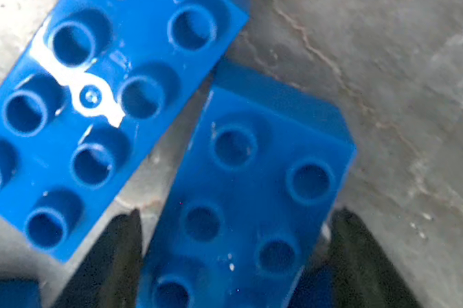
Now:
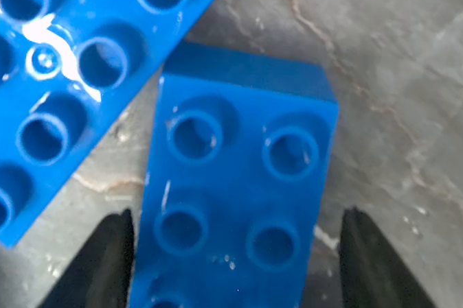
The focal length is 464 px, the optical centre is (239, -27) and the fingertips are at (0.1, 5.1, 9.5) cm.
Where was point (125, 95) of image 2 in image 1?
[161, 125]
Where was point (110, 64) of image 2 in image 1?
[148, 99]
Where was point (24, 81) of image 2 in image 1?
[73, 116]
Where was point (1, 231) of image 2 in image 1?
[56, 248]
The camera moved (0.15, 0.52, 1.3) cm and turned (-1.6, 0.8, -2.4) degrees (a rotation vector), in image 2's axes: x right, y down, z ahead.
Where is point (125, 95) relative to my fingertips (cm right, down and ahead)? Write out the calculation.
In image 1: (161, 125)
Lens distortion: small
Corrected for the turn = (161, 125) rotated by (1.6, -0.8, 2.4) degrees = (149, 108)
Disparity in x = 149 - 125 = 24 px
Pixels from centre = 149 - 239 = -90 px
Depth = (focal length * move right - pixels from centre * move ahead) / disparity = (464 * 0.15 - (-90) * 1.3) / 24 = (69.6 - (-117)) / 24 = 186.6 / 24 = 7.8 cm
Right of the camera = (x - centre x) * depth / focal length = (125 - 239) * 7.8 / 464 = -1.9 cm
Down from the camera = (y - centre y) * depth / focal length = (95 - (-27)) * 7.8 / 464 = 2.1 cm
Offset = (right, down, depth) - fingertips = (-1.9, 2.1, 7.8) - (0.1, 5.1, 9.5) = (-2.0, -3.0, -1.7) cm
Would closing now pinch that exact spot? no
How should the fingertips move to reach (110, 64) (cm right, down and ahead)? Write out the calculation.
In image 1: (148, 99)
Lens distortion: small
Corrected for the turn = (148, 99) rotated by (1.6, -0.8, 2.4) degrees = (137, 82)
Disparity in x = 137 - 110 = 27 px
Pixels from centre = 137 - 239 = -102 px
Depth = (focal length * move right - pixels from centre * move ahead) / disparity = (464 * 0.15 - (-102) * 1.3) / 27 = (69.6 - (-132.6)) / 27 = 202.2 / 27 = 7.5 cm
Right of the camera = (x - centre x) * depth / focal length = (110 - 239) * 7.5 / 464 = -2.1 cm
Down from the camera = (y - centre y) * depth / focal length = (64 - (-27)) * 7.5 / 464 = 1.5 cm
Offset = (right, down, depth) - fingertips = (-2.1, 1.5, 7.5) - (0.1, 5.1, 9.5) = (-2.2, -3.6, -2.0) cm
Would closing now pinch that exact spot? no
